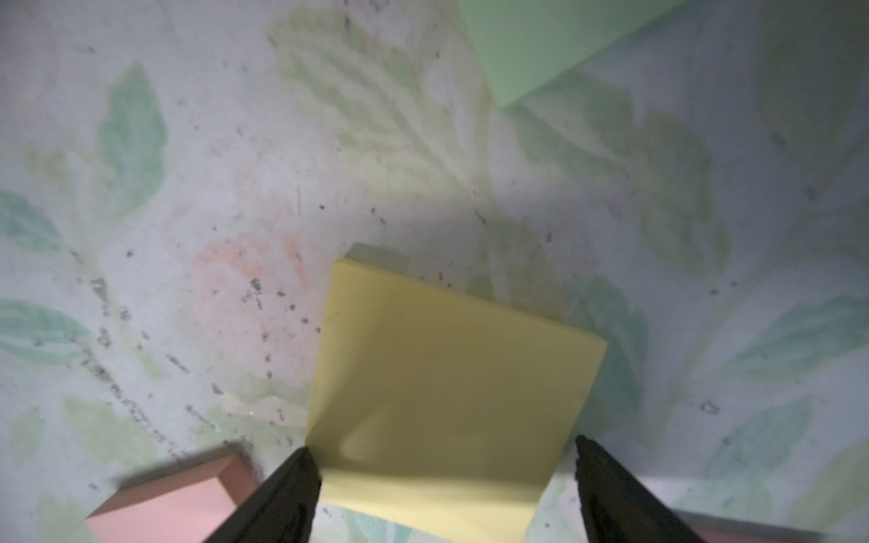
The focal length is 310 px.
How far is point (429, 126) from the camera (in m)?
0.076
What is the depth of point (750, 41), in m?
0.070
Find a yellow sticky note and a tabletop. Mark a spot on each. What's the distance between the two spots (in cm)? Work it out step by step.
Yellow sticky note: pixel (451, 390), depth ≈ 8.6 cm
Tabletop: pixel (188, 235), depth ≈ 8.4 cm
Offset in the image plane ≈ 8.3 cm
Depth offset = 8.6 − 8.4 = 0.2 cm
Distance = √(offset in the image plane² + depth offset²) = √(8.3² + 0.2²) = 8.3 cm
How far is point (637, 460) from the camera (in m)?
0.100
